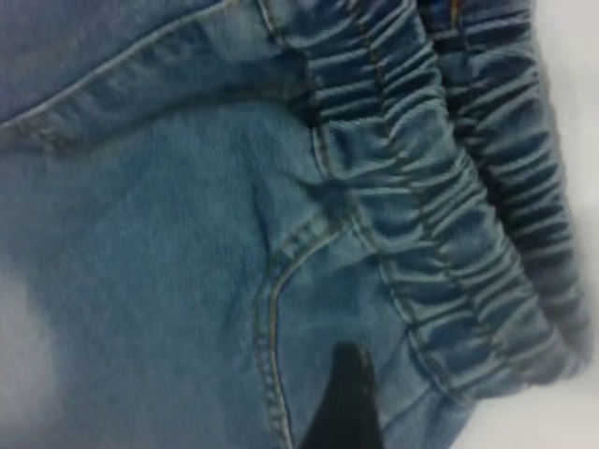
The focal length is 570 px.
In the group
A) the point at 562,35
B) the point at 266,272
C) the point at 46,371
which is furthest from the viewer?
the point at 46,371

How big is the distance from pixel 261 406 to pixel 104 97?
0.137 metres

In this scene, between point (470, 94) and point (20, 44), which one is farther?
point (20, 44)

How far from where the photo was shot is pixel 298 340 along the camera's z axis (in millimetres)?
208

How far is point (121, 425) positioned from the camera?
279 mm

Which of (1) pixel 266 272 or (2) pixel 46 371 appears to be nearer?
(1) pixel 266 272

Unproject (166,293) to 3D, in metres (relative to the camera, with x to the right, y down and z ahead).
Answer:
(-0.054, 0.027, 0.242)

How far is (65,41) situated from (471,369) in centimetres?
19.3

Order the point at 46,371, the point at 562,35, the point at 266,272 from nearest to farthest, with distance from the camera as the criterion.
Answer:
the point at 562,35 → the point at 266,272 → the point at 46,371

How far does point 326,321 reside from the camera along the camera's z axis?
198 mm

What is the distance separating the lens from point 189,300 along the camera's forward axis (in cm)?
23.5

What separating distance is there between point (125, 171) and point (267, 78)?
0.083m

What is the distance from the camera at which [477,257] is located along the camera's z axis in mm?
158

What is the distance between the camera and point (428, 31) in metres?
0.156

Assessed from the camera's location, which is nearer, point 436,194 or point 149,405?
point 436,194

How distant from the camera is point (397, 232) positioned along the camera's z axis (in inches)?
6.69

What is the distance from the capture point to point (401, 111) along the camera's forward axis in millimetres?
158

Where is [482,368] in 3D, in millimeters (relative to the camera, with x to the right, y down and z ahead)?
(55, 40, 168)

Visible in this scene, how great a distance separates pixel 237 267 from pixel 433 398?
0.084 metres

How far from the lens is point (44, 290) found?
28.7 cm

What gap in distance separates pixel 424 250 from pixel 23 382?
9.93 inches

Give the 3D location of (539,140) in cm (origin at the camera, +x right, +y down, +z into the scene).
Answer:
(6.5, -2.4, 15.2)

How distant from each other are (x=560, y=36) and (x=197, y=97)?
0.378 ft
